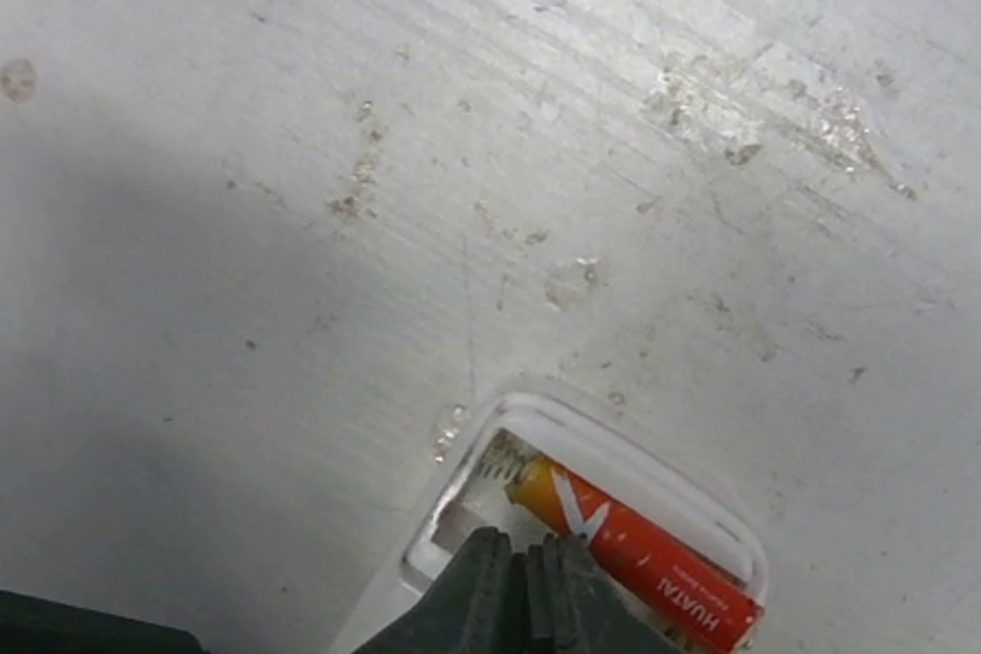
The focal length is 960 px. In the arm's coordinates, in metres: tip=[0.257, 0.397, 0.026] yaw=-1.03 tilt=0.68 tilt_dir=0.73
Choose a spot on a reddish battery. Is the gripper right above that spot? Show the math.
Reddish battery: pixel (671, 578)
Going straight down, the gripper lands at: (525, 549)
Gap right in the picture ≈ 0.023 m
Gap up in the picture ≈ -0.002 m
Picture right, in the arm's axes = (cos(yaw), sin(yaw)) = (cos(-1.03), sin(-1.03)) = (0.515, -0.857)
Picture up, in the arm's axes = (-sin(yaw), cos(yaw)) = (0.857, 0.515)
Move = gap right · picture right + gap up · picture up = 0.023 · (0.515, -0.857) + (-0.002) · (0.857, 0.515) = (0.010, -0.021) m
New position = tip + move = (0.257, 0.397) + (0.010, -0.021) = (0.267, 0.376) m
Length of the move = √(0.010² + (-0.021)²) = 0.023 m
Lined up (within 0.02 m)? 0.023 ≥ 0.02, so no
